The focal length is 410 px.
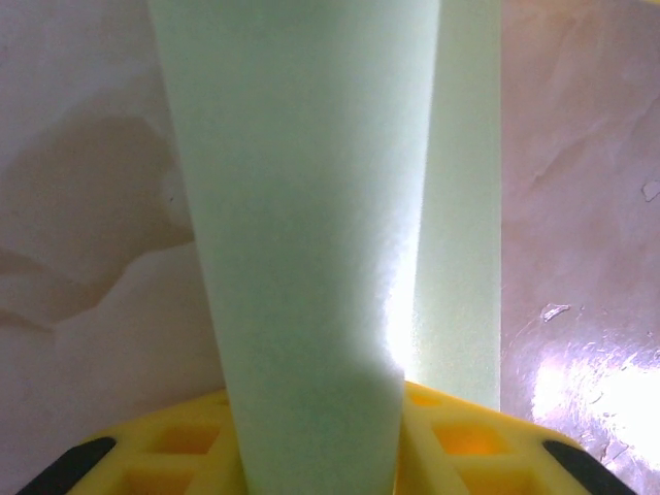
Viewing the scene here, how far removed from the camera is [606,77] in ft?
0.349

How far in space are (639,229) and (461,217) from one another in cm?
8.0

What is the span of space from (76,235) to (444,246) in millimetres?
77

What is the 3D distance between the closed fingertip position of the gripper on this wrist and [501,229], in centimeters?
6.2

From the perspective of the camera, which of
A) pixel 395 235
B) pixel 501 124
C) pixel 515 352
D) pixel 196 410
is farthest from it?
pixel 515 352

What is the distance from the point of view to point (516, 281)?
4.52 inches

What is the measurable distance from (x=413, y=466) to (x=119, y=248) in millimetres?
61

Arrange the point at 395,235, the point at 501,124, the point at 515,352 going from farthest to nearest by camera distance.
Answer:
1. the point at 515,352
2. the point at 501,124
3. the point at 395,235

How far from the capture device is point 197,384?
8.3 centimetres

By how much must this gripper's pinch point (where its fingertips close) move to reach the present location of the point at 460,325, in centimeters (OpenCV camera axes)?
(3.6, -1.4, 1.5)

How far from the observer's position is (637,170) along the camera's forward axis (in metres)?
0.124

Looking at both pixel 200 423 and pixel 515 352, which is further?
pixel 515 352

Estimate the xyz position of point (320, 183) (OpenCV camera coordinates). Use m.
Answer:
(0.000, -0.008, 0.048)

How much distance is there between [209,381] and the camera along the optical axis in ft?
0.275

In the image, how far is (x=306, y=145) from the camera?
46mm

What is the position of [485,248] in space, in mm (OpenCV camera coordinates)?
(42, -1, 105)

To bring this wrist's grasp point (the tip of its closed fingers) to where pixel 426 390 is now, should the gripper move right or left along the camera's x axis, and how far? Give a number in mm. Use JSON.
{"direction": "right", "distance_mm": 21}

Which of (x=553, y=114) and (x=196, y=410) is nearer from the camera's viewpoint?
(x=196, y=410)

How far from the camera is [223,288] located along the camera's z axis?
53 mm

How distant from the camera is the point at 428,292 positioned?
0.100 meters

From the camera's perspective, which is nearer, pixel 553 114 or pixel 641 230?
pixel 553 114

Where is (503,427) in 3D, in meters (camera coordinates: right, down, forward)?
(0.031, 0.030, 0.068)

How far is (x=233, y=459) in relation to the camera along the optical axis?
0.199 ft

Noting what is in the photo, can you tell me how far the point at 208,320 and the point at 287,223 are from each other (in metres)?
0.040

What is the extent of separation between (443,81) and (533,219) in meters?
0.049

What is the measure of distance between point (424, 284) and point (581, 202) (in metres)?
0.058

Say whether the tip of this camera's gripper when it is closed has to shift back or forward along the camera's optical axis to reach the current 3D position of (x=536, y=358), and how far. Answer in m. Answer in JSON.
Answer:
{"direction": "forward", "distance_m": 0.037}
